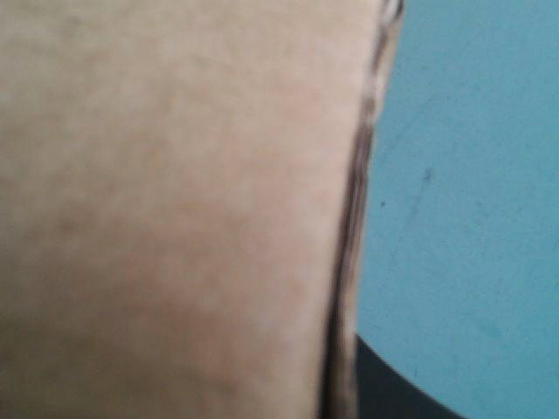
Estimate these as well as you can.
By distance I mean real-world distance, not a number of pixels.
Measure the straight-line distance from the spot at column 525, row 253 to the spot at column 493, row 229.
about 1.0 inches
Find out if the spot at column 529, row 192 is farther than 8 inches from the camera
(Y/N)
Y
Distance between the spot at column 470, row 313 and the spot at column 529, row 192 please
about 3.6 inches
Compute the norm of the vector from the spot at column 512, row 250 to the spot at column 387, row 336.
about 4.0 inches
Find the depth of the spot at column 470, row 313.
about 10.6 inches
